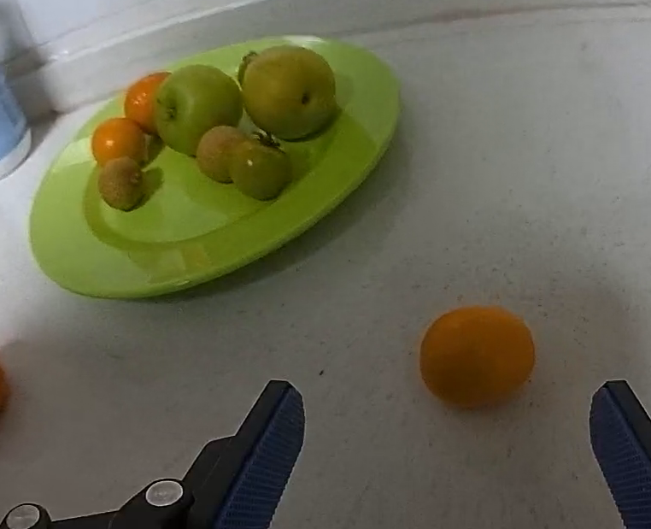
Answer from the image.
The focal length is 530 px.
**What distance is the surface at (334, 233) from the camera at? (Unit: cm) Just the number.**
23.1

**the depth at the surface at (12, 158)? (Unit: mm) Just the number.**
358

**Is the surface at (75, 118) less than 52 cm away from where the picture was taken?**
yep

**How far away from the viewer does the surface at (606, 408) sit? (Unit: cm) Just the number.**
9.4

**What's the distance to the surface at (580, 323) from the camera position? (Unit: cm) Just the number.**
17.2

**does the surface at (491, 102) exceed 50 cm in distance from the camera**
nope

